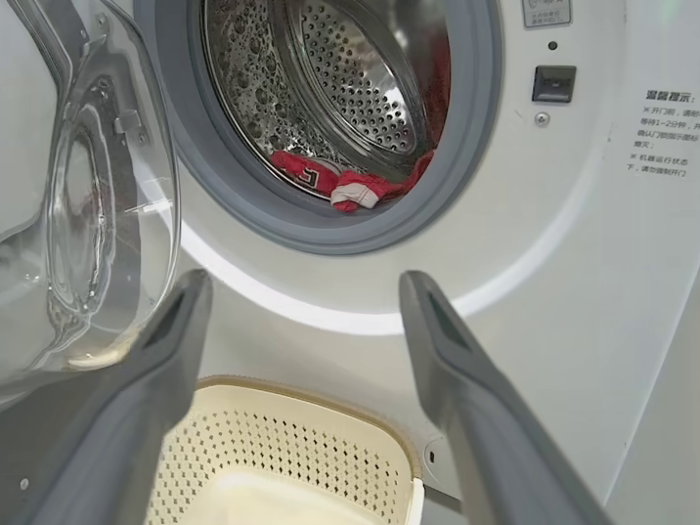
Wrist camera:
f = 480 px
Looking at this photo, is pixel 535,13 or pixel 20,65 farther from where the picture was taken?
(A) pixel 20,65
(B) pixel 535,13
B
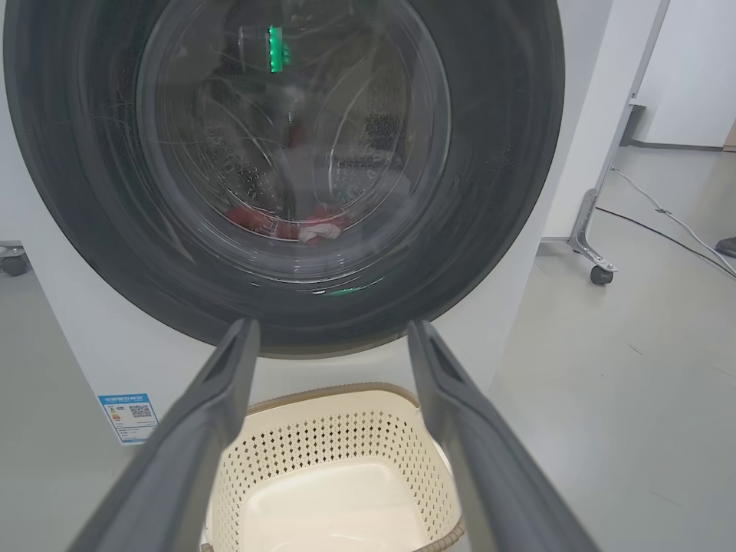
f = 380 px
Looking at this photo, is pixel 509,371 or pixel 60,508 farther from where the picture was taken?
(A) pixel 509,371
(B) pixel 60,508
A
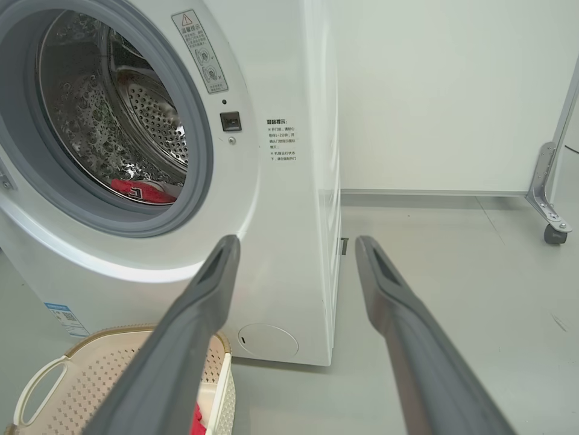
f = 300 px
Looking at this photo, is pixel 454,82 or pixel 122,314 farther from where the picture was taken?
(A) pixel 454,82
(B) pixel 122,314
A
